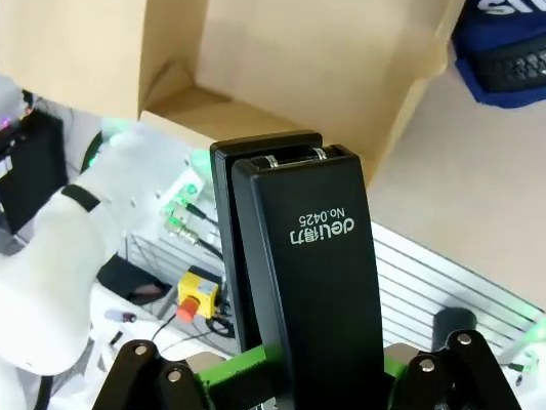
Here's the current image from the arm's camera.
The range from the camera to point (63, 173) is 2014 mm.
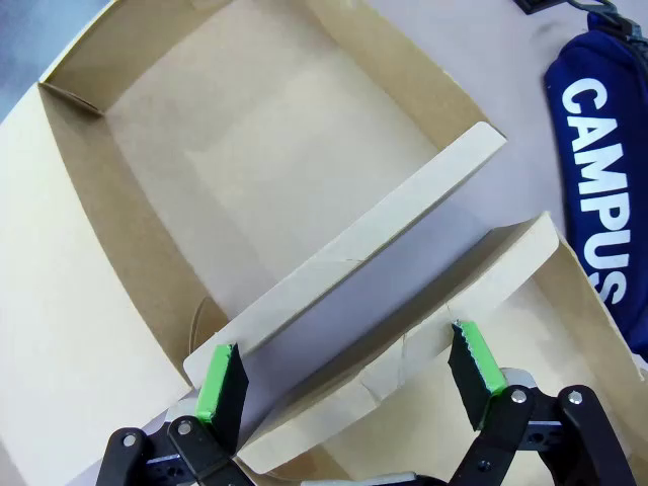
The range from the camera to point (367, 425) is 235 mm.
